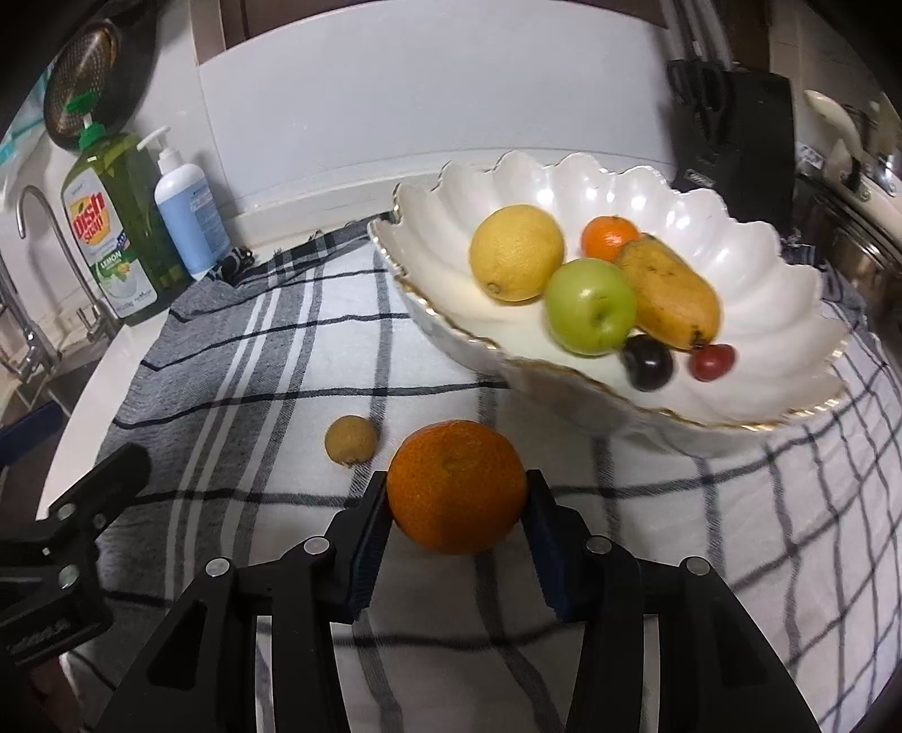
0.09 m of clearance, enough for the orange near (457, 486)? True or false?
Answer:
true
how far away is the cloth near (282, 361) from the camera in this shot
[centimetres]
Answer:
20.1
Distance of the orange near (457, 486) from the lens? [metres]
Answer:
0.094
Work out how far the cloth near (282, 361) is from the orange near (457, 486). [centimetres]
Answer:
15.9
